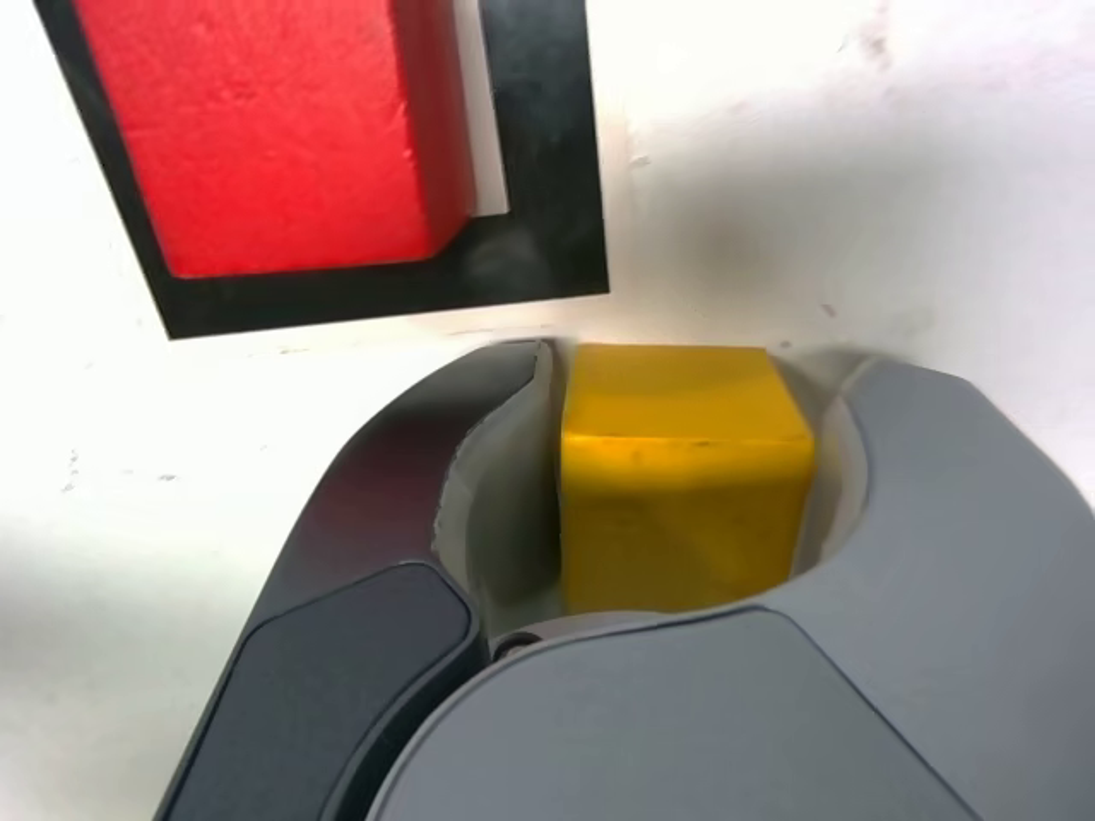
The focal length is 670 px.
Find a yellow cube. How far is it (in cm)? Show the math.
Position in the image: (683, 488)
Edges: (562, 478), (811, 478)
Apparent span = 811 - 562 = 249 px
Actual span ≈ 3.9 cm
Distance from the camera = focal length * actual span / apparent span = 670 * 3.9 / 249 = 10.5 cm
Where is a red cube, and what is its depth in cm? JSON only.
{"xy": [257, 129], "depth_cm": 8.7}
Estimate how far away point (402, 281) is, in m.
0.14
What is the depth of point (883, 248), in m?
0.13
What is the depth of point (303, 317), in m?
0.14
